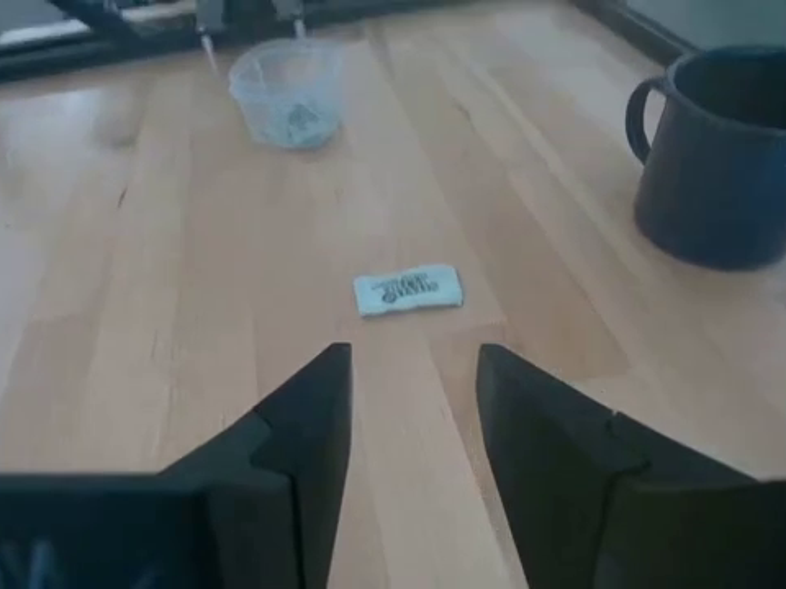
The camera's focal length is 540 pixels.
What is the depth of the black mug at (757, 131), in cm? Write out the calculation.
True size ≈ 12.7 cm
Opposite edges: (757, 48), (757, 267)
Apparent size = 267 - 48 = 219 px
Depth = focal length × true size / apparent size = 540 × 12.7 / 219 = 31.3 cm
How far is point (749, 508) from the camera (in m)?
0.039
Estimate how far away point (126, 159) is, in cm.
45.4
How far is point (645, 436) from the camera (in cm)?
6.8
